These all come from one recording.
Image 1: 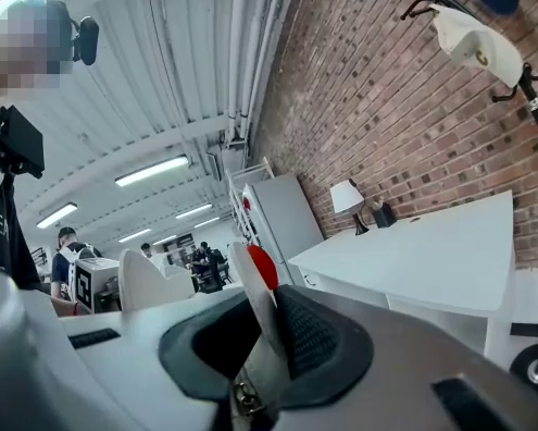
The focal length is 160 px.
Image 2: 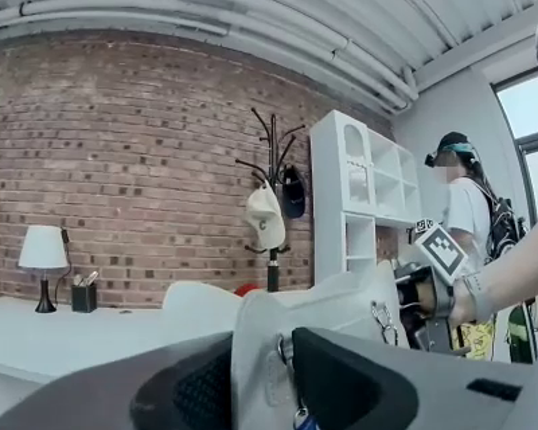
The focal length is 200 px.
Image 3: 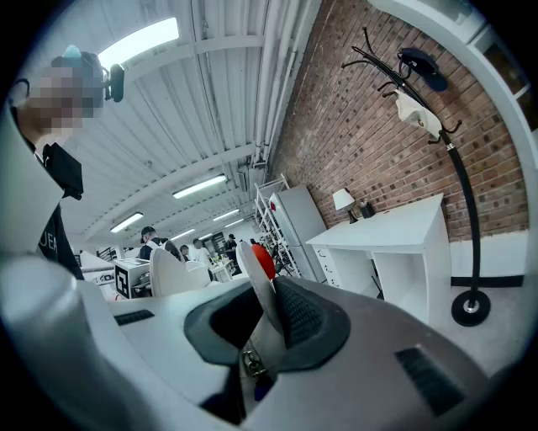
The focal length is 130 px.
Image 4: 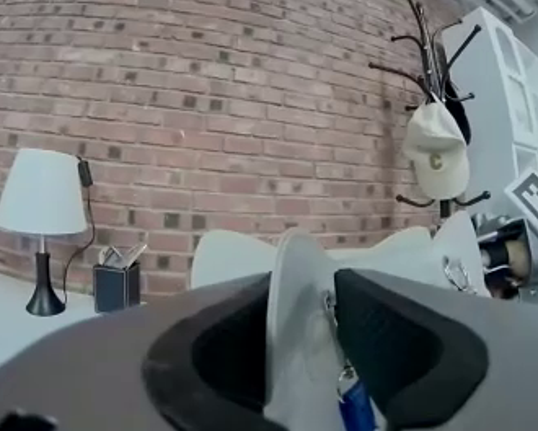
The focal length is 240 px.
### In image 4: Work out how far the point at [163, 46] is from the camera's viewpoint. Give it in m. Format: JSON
{"value_m": 0.65}

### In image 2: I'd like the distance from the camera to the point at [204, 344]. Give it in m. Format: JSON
{"value_m": 0.08}

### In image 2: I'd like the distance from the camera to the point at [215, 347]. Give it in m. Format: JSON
{"value_m": 0.08}

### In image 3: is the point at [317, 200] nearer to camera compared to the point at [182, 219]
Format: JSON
{"value": true}

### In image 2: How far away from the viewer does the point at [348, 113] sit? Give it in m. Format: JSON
{"value_m": 1.77}

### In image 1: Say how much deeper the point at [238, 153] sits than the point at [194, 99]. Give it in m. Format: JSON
{"value_m": 1.17}

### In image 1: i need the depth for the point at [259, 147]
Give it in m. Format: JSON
{"value_m": 2.61}

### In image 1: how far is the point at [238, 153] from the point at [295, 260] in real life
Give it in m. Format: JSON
{"value_m": 2.45}

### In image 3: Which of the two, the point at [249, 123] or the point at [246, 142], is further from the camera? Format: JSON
{"value": "point at [246, 142]"}

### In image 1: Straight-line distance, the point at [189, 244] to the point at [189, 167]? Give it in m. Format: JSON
{"value_m": 2.60}

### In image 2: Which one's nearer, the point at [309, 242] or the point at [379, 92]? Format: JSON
{"value": "point at [309, 242]"}

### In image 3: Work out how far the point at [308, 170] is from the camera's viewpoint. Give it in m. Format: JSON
{"value_m": 1.83}

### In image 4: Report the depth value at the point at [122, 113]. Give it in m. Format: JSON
{"value_m": 0.65}

